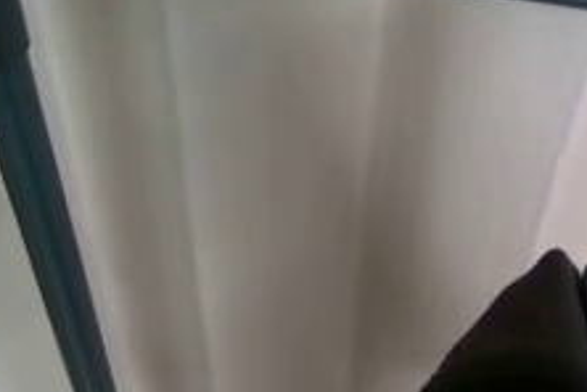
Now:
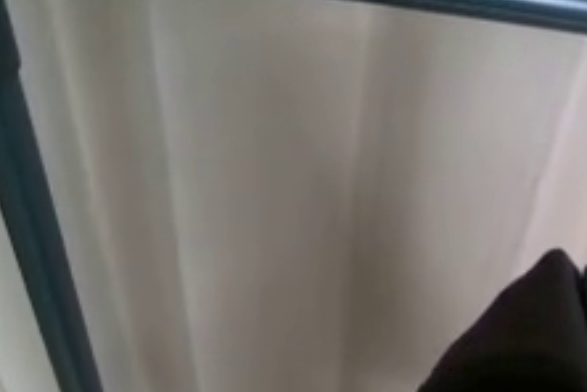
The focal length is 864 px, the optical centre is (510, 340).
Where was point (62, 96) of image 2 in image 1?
[71, 79]
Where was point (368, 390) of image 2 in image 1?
[379, 380]
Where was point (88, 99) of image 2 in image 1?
[97, 82]
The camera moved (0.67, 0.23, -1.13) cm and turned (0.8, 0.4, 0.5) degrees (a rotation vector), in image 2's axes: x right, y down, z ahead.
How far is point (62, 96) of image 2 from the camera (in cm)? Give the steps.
Match in image 1: (71, 79)
Lens distortion: small
Without the rotation = (71, 79) rotated by (-0.8, -0.4, -0.5) degrees = (63, 95)
Shift in x = 63 - 62 = 1 px, too small to triangulate
Estimated depth ≈ 56.6 cm
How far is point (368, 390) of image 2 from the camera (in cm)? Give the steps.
Match in image 1: (379, 380)
Lens distortion: small
Without the rotation = (379, 380) rotated by (-0.8, -0.4, -0.5) degrees = (373, 393)
Shift in x = 373 - 368 = 5 px, too small to triangulate
Estimated depth ≈ 85.1 cm
